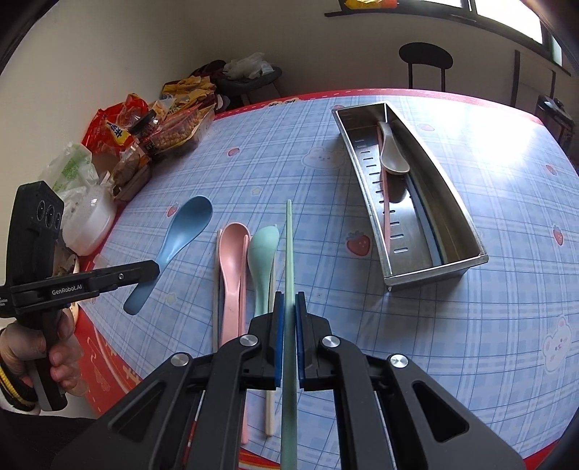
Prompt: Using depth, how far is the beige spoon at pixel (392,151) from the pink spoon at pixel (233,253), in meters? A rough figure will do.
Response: 0.24 m

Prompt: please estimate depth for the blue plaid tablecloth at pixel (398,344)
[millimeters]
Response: 158 mm

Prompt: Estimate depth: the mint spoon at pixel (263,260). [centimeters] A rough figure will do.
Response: 22 cm

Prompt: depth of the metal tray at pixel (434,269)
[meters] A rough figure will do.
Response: 0.14 m

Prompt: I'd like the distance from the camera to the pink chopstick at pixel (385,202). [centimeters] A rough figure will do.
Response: 23 cm

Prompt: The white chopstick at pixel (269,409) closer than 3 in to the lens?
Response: Nope

